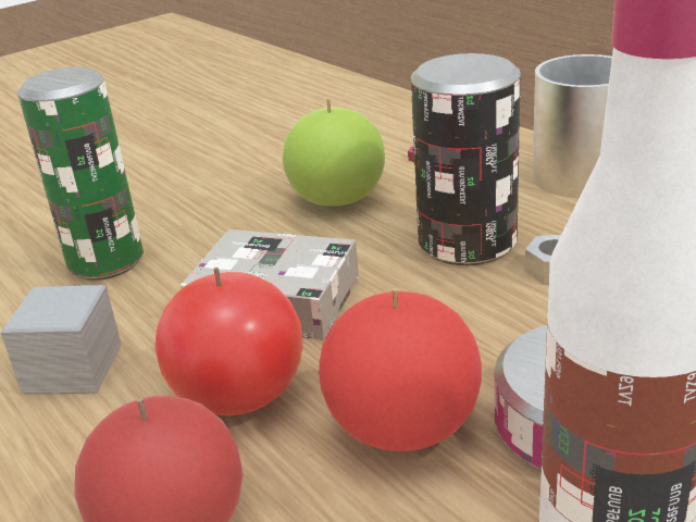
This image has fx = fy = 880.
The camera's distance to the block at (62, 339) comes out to 465 millimetres.
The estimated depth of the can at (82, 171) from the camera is 547 millimetres.
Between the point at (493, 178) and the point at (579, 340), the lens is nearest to the point at (579, 340).
